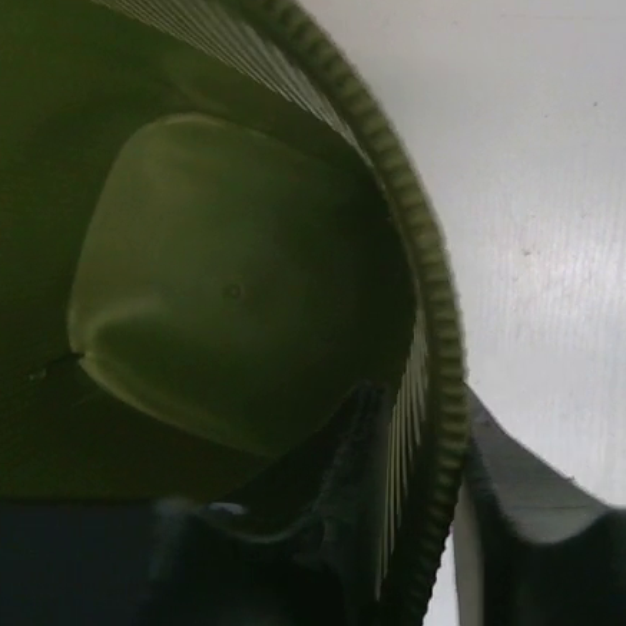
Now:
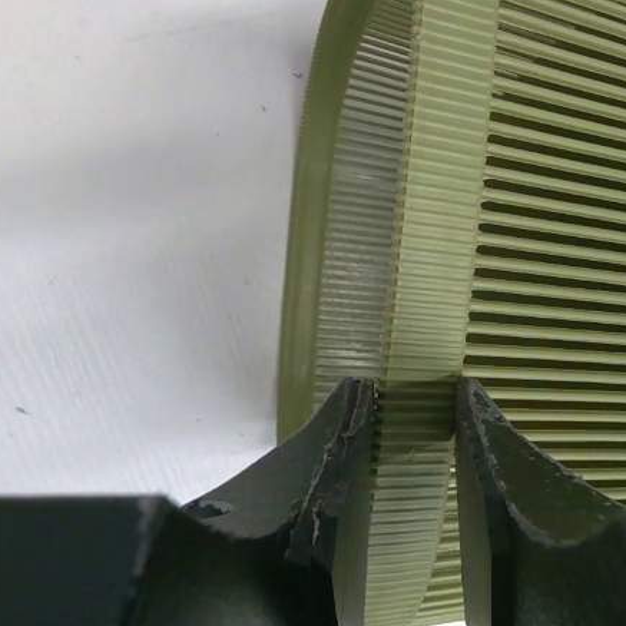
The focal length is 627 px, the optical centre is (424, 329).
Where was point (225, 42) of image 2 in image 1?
[583, 32]
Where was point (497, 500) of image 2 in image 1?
on the gripper
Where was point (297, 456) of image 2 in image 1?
on the gripper
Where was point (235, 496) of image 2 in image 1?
on the gripper
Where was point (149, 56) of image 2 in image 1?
[514, 31]
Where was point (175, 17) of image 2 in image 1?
[547, 1]
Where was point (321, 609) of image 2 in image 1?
on the gripper
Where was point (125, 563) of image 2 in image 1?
on the gripper
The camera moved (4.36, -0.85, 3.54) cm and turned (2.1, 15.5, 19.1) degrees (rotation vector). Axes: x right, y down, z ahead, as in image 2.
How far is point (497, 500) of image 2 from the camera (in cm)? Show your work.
Same point in image 1: it moves with the camera, so can't triangulate
Depth by eye ≈ 8.2 cm
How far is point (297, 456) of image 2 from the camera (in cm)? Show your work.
Same point in image 1: it moves with the camera, so can't triangulate
Depth by eye ≈ 9.6 cm
